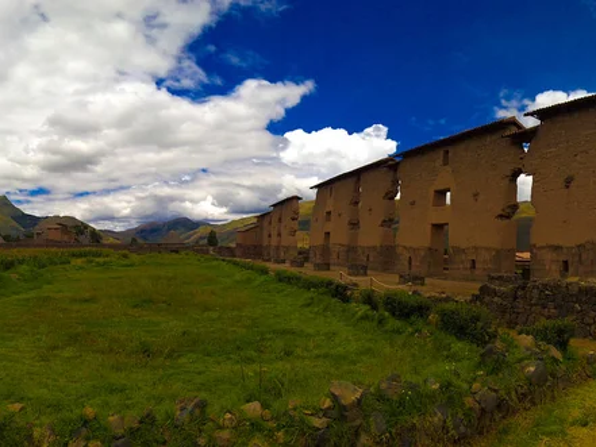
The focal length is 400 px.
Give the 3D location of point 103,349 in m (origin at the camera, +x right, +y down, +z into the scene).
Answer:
(-4.45, 2.90, 9.60)

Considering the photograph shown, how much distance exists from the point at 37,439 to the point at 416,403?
5124 millimetres

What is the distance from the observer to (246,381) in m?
7.43

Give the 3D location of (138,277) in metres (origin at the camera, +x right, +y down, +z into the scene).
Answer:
(-9.27, 3.17, 24.30)

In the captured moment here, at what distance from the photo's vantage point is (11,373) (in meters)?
7.82

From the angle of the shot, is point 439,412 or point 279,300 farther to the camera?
point 279,300

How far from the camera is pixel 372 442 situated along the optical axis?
17.5ft

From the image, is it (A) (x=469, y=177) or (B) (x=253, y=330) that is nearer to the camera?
(B) (x=253, y=330)

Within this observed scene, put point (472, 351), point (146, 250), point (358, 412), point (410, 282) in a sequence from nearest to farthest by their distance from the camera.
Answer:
point (358, 412), point (472, 351), point (410, 282), point (146, 250)

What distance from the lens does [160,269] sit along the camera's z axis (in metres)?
30.6

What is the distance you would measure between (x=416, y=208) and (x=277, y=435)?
25537 millimetres

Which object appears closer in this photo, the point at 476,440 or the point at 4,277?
the point at 476,440

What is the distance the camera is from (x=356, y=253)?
122 ft

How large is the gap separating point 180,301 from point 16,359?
26.1 ft

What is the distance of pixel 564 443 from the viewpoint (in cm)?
567

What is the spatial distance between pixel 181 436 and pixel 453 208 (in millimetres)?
23566

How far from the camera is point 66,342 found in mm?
10144

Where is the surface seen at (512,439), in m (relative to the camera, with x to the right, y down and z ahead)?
(3.23, 3.25, 5.85)

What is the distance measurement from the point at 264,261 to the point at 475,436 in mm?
48971

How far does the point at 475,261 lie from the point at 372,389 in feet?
64.9

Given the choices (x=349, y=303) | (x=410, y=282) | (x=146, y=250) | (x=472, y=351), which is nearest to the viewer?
(x=472, y=351)

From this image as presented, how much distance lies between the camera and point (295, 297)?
18.2m

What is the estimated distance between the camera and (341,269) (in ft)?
117
